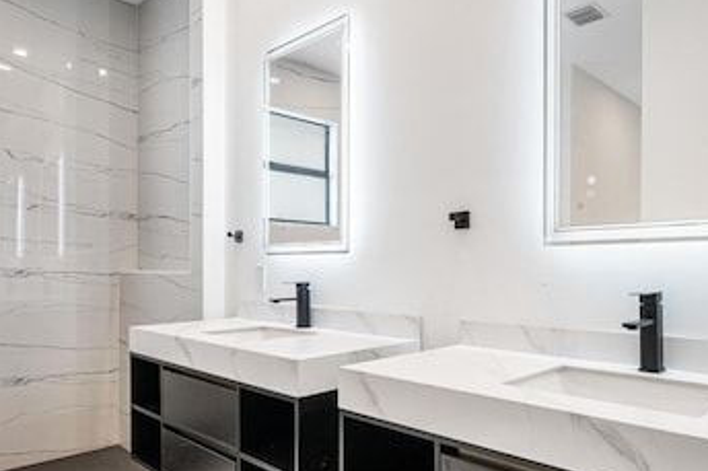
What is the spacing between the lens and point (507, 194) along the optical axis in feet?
5.70

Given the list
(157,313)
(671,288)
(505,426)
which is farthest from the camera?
(157,313)

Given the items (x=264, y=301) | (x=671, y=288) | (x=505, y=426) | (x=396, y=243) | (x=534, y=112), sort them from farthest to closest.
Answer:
(x=264, y=301) > (x=396, y=243) > (x=534, y=112) > (x=671, y=288) > (x=505, y=426)

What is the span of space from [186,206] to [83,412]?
4.85ft

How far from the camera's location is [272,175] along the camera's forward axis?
9.30 feet

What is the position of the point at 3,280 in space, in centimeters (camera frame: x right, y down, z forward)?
(-194, 27, 360)

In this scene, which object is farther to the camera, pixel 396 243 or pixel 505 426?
pixel 396 243

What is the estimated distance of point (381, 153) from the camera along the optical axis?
7.25 feet

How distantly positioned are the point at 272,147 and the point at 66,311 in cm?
187

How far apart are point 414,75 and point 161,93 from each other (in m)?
2.27

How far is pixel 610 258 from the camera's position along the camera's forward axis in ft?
4.79

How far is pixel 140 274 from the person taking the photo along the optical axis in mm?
3684

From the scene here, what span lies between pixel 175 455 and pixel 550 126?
1.88 metres

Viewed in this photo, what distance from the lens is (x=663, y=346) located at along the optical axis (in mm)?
1307

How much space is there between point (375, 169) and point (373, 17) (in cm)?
61

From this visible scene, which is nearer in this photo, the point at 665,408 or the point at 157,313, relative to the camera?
the point at 665,408

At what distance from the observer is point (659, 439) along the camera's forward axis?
0.85 metres

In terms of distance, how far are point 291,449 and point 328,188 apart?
110cm

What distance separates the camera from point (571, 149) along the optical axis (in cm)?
159

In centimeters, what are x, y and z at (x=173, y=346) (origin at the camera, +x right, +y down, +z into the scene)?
(-67, 44, 232)

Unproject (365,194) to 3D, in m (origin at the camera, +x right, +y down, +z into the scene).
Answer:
(0.06, -0.16, 2.27)

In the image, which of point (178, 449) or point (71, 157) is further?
point (71, 157)

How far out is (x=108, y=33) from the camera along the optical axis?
403cm
